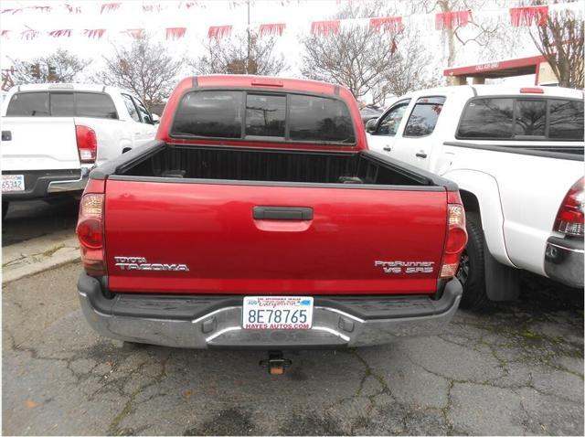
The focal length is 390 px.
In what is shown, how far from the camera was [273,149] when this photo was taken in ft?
11.2

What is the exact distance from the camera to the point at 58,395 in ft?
7.68

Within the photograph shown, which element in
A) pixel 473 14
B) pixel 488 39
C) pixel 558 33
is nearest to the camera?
pixel 558 33

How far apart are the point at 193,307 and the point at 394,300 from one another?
3.51 ft

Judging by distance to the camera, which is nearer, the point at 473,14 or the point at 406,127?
the point at 406,127

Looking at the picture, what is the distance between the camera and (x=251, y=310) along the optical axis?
2.01m

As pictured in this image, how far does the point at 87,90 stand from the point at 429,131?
553 centimetres

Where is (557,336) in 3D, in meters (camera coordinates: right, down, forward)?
(2.15, 0.96, 3.16)

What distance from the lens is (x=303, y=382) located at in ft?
8.31

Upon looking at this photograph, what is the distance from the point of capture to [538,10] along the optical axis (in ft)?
37.6

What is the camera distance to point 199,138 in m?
3.32

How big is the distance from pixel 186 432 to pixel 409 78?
2792 cm

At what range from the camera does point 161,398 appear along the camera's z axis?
235 cm

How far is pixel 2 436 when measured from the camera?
2.07 meters

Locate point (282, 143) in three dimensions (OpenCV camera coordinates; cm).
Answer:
(-8, -66, 343)

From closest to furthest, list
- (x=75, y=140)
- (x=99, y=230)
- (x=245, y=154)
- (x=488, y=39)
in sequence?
1. (x=99, y=230)
2. (x=245, y=154)
3. (x=75, y=140)
4. (x=488, y=39)

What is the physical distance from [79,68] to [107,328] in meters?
28.1

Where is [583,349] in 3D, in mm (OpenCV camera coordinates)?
(2242, 1010, 3004)

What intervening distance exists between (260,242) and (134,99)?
23.0 feet

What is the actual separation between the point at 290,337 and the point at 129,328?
31.5 inches

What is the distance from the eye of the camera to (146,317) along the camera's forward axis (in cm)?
191

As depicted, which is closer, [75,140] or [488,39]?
[75,140]

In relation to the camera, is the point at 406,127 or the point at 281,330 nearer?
the point at 281,330
